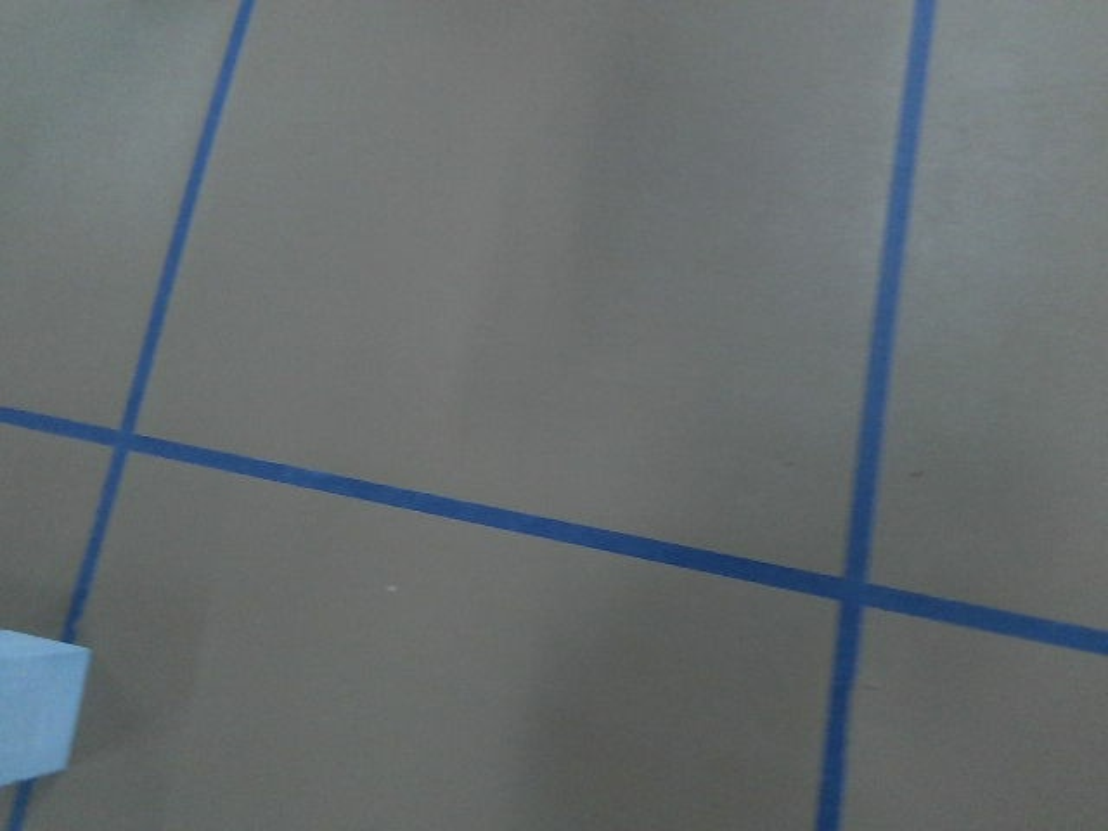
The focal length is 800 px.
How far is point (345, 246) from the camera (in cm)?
44.8
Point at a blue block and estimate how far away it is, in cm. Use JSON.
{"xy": [44, 670], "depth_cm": 40.2}
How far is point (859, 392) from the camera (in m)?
0.373
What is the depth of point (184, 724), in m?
0.406
